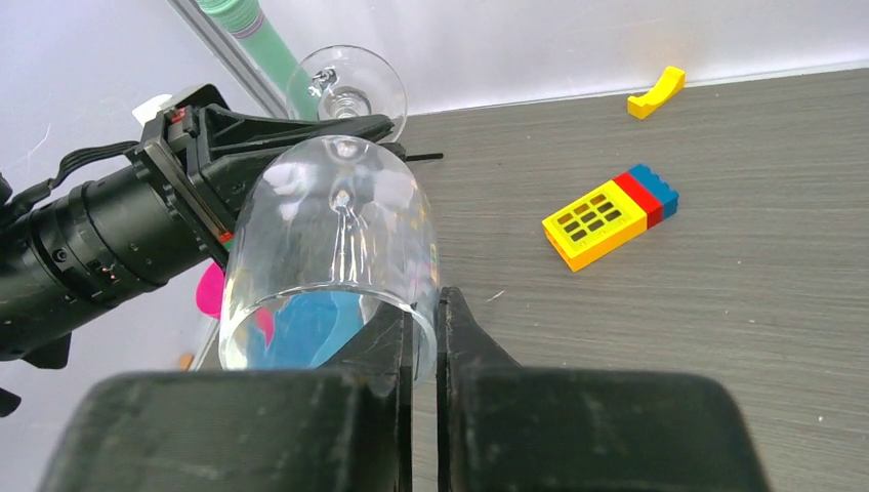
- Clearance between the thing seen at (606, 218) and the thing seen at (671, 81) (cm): 13
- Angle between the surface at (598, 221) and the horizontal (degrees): 2
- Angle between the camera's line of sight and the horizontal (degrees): 50
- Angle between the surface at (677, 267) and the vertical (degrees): 90
